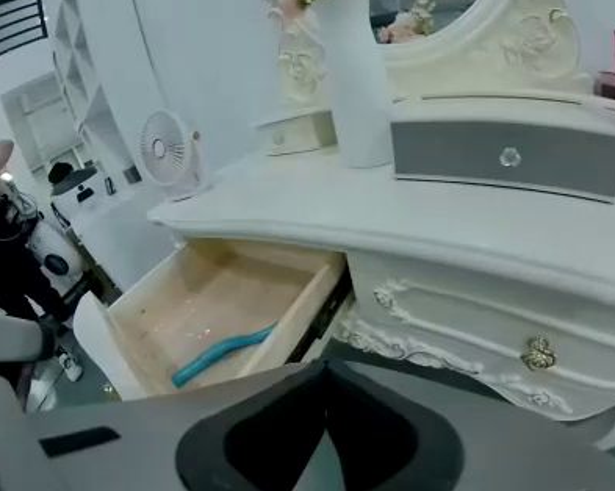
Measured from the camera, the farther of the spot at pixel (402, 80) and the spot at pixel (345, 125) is the spot at pixel (402, 80).
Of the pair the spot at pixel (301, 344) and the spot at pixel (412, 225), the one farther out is the spot at pixel (301, 344).
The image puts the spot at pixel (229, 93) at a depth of 27.4 inches.
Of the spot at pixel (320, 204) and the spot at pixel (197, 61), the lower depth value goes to the spot at pixel (320, 204).
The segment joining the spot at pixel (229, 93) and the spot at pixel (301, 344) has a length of 31.8 inches.
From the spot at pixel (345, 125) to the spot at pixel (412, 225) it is 8.0 inches.
